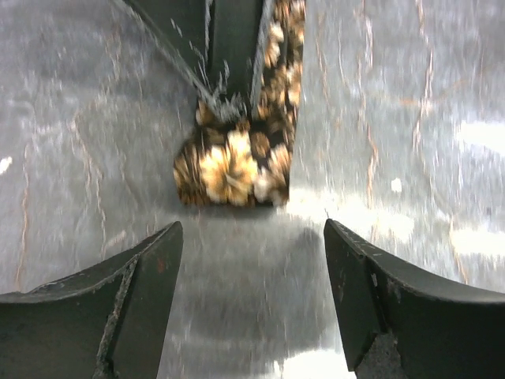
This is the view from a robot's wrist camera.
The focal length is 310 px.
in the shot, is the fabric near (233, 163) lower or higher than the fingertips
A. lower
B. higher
B.
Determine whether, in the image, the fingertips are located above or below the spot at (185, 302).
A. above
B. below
A.
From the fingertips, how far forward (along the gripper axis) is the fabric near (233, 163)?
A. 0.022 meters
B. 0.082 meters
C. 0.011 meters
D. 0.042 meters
A.
